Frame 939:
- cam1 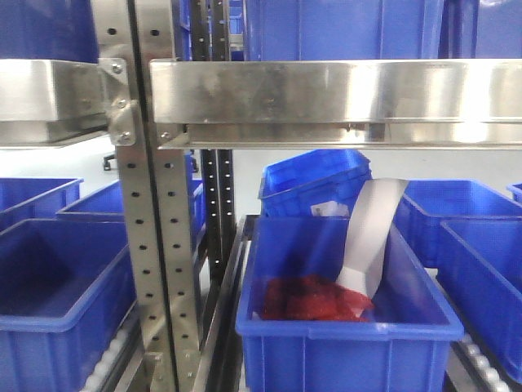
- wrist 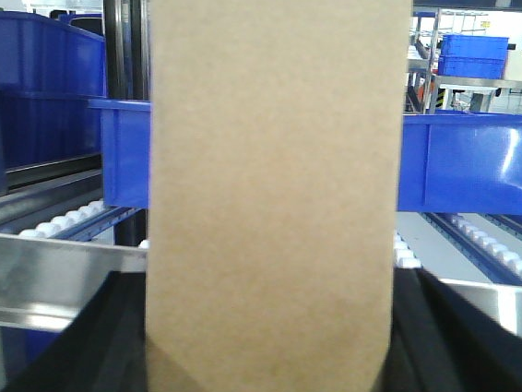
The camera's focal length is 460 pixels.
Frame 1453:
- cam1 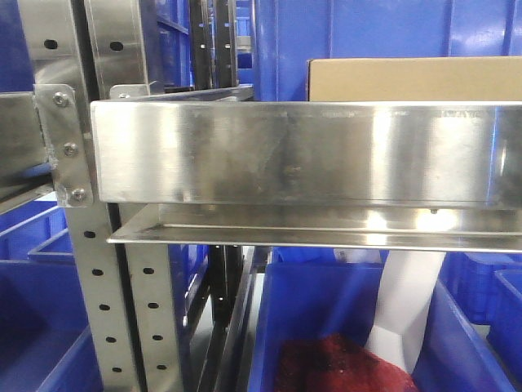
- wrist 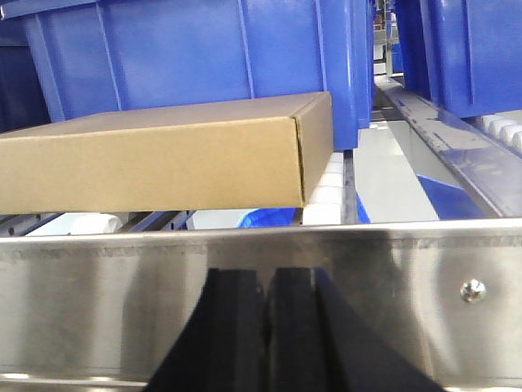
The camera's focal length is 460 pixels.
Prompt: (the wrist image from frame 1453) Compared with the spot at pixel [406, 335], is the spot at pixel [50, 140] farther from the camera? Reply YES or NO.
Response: YES.

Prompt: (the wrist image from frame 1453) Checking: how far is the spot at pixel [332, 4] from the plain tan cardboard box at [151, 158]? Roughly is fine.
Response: It's about 205 mm.

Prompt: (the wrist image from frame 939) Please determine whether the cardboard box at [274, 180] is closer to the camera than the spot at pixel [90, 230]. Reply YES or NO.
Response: YES.

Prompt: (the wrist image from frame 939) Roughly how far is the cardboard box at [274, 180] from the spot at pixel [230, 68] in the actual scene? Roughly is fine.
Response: Roughly 22 mm in a straight line.

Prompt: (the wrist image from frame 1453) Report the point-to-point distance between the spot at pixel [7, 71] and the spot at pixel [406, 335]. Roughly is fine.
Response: 770 mm or so.

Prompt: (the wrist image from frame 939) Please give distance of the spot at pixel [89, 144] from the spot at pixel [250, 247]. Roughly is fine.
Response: Straight line: 1121 mm.

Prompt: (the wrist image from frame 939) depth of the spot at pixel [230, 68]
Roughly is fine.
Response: Estimated at 80 mm.

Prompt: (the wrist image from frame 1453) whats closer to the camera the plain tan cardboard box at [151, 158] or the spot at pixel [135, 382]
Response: It's the spot at pixel [135, 382].

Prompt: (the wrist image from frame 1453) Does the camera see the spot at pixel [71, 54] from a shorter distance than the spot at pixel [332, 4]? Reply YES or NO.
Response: NO.

